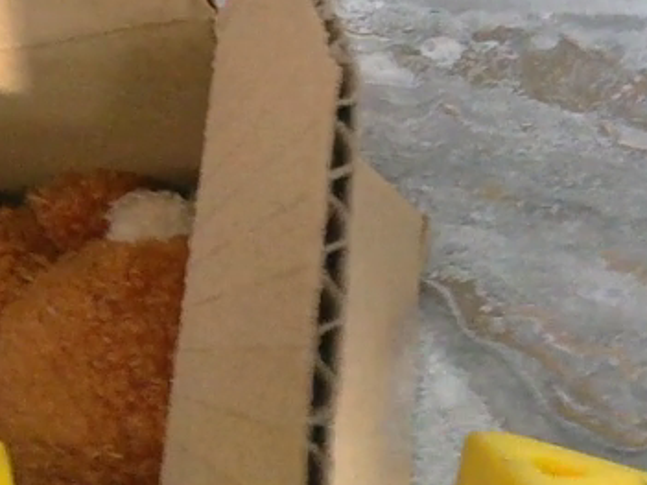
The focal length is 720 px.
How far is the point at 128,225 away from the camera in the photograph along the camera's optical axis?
213 mm

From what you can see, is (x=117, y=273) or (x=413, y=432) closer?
(x=117, y=273)

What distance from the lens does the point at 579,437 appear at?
0.248m

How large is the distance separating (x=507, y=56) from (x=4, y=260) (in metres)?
0.204

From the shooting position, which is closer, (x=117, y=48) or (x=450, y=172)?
(x=117, y=48)

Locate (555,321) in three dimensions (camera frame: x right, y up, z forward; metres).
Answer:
(0.078, -0.027, 0.259)

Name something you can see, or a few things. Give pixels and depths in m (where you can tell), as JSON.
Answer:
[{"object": "express box", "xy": [262, 310]}, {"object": "fuzzy brown plush toy", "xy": [41, 347], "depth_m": 0.197}]

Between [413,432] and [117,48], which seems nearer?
[117,48]

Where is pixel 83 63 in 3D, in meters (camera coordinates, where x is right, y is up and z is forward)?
(-0.053, 0.040, 0.154)

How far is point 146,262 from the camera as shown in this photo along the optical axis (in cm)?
20.0

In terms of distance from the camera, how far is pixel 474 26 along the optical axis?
29.9cm

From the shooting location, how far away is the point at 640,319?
0.250 metres

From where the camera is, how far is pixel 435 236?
28.2 centimetres

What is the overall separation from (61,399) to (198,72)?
98 mm

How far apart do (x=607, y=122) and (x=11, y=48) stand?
0.681 feet

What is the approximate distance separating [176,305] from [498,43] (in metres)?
0.178

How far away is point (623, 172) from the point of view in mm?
265

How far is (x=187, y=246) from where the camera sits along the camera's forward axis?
206 millimetres
